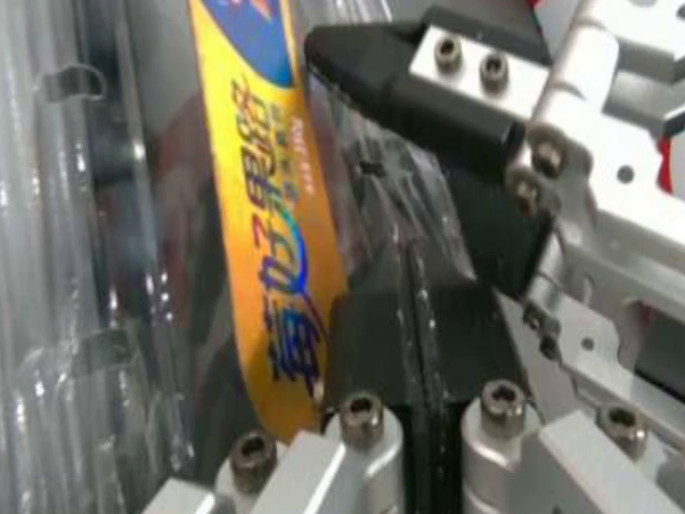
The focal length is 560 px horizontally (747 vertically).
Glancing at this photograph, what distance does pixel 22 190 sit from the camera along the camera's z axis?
0.11 m

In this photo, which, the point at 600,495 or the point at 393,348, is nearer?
the point at 600,495

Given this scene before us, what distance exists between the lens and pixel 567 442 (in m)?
0.07

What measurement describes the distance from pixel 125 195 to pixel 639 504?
0.327 feet

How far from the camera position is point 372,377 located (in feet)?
0.32

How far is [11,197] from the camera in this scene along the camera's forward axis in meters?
0.11

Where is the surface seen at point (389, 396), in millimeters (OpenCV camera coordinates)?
(8, 18, 95)

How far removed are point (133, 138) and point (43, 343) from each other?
3.7 centimetres

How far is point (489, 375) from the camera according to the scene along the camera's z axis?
3.82 inches

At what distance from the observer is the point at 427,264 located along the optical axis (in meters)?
0.12

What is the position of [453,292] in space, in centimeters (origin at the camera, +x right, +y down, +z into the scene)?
(2.3, 0.6, 11.7)

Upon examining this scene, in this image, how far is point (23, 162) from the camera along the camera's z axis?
10.8 cm

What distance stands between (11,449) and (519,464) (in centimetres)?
8.3

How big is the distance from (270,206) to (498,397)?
0.06 m

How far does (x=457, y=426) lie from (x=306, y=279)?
0.05 metres

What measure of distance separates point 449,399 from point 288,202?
5.6 centimetres

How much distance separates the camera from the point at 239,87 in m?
0.13

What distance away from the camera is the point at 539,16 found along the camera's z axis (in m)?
0.35

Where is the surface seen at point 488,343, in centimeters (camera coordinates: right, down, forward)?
(2.7, 1.2, 10.4)
